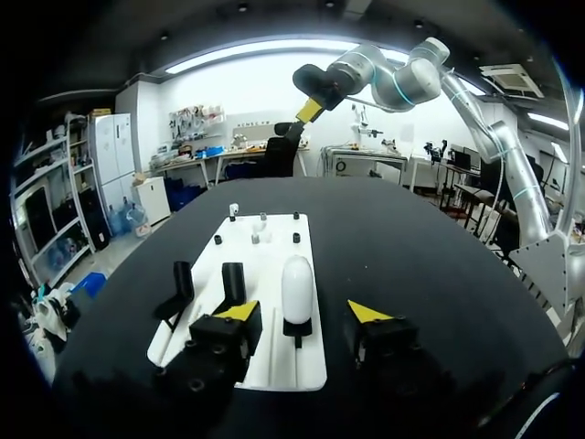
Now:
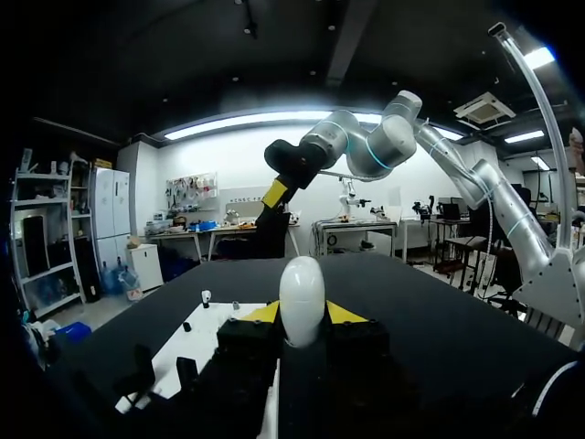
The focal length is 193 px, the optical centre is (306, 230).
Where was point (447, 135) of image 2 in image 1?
[470, 88]
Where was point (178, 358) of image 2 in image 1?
[224, 265]
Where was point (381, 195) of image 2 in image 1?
[394, 129]
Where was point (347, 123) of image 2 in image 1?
[374, 56]
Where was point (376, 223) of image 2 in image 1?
[386, 155]
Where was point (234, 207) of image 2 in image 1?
[241, 131]
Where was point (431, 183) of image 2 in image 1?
[447, 128]
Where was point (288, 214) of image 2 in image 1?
[300, 137]
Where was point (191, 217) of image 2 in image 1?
[197, 144]
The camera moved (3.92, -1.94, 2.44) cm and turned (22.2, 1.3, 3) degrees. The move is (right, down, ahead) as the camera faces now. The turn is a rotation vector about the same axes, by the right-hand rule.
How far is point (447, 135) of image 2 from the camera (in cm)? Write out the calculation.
In image 1: (470, 88)
Lens distortion: too large to triangulate
Depth ~ 287.6 cm
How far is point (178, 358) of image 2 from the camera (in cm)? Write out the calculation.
In image 1: (224, 265)
Lens distortion: too large to triangulate
Depth ~ 11.7 cm
